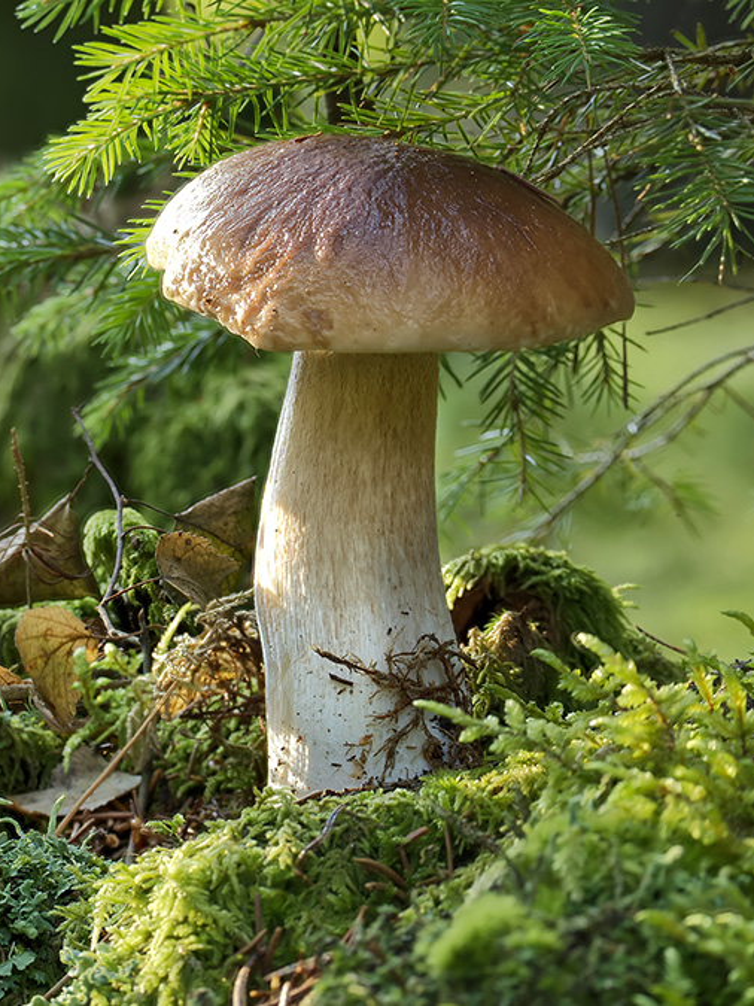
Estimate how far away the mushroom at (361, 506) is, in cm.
108.0
